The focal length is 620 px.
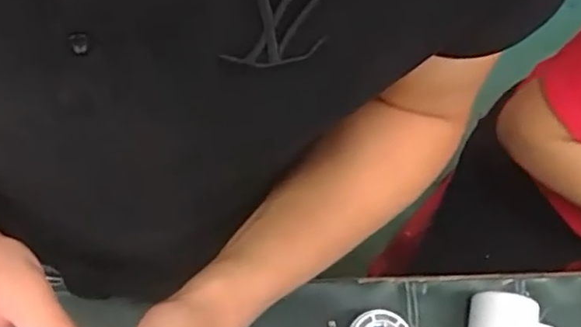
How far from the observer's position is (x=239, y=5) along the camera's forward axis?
0.804 feet

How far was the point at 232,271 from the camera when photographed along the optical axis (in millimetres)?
324

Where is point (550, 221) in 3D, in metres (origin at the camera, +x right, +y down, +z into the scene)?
(0.320, 0.076, 0.801)

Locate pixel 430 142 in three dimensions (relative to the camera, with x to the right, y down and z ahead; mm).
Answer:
(86, -12, 398)

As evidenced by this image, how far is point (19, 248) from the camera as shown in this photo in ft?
0.98

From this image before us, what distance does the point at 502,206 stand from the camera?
813 mm

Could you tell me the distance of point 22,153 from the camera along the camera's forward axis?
0.30 m

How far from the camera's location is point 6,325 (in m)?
0.27

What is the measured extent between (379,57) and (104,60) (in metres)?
0.12

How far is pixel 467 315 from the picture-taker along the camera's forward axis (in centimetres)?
60.4

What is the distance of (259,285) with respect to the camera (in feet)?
1.09

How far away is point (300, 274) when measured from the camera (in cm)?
35.1

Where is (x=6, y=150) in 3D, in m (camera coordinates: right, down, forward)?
(-0.145, -0.006, 0.302)

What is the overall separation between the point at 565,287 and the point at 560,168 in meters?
0.12
